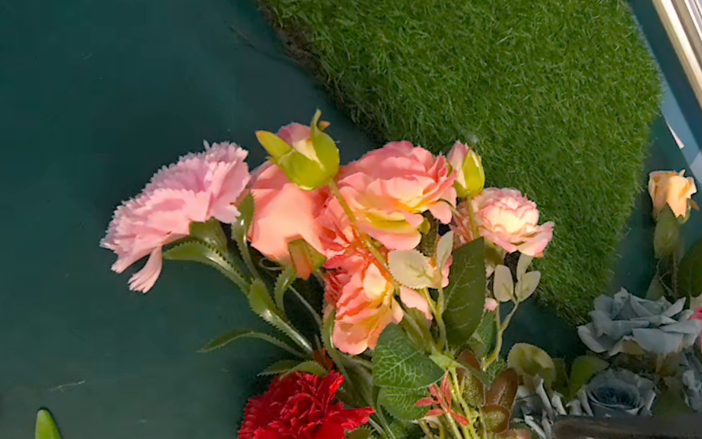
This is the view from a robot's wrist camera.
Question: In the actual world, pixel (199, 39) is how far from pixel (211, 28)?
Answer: 0.9 centimeters

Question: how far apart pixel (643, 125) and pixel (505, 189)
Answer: 25.2 centimeters

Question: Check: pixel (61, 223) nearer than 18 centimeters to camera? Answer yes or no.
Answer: no

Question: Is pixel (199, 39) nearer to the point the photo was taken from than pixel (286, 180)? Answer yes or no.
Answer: no

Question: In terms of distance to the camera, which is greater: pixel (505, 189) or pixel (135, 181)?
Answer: pixel (505, 189)

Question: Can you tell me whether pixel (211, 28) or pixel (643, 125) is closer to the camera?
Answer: pixel (211, 28)

